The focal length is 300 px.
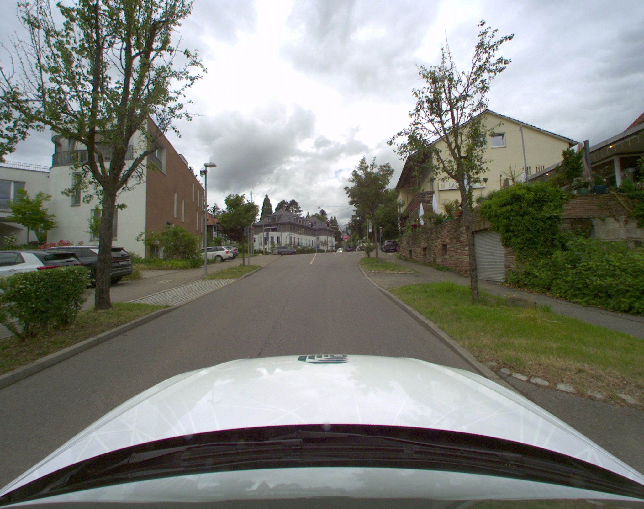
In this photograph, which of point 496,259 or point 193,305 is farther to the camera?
point 496,259

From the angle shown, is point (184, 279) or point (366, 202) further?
point (366, 202)

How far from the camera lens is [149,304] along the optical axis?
7.73 meters

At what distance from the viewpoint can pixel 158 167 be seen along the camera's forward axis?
26.4 feet

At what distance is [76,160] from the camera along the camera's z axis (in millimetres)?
6213

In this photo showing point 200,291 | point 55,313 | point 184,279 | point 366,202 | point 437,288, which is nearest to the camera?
point 55,313

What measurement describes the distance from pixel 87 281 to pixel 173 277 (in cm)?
1016

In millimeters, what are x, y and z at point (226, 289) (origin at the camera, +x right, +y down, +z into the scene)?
(-3395, 1211, 10796)

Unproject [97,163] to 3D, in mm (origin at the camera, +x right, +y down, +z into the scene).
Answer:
(-4940, -1974, 6549)

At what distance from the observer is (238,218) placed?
17.5 m

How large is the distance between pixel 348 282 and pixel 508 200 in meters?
5.98

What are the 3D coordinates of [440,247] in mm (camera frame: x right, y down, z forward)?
(6315, -382, 16217)

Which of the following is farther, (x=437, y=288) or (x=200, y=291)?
(x=200, y=291)

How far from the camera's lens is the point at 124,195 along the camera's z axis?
867 inches

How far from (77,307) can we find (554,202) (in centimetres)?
1255

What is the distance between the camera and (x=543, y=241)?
31.1ft

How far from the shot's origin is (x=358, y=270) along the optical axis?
16402 millimetres

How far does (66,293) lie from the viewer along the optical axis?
543 cm

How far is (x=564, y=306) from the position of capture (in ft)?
21.7

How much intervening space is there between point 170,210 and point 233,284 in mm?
19552

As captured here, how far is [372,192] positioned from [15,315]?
567 inches

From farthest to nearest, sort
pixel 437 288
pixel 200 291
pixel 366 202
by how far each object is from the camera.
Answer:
pixel 366 202 → pixel 200 291 → pixel 437 288

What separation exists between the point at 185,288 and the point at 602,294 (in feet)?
40.5
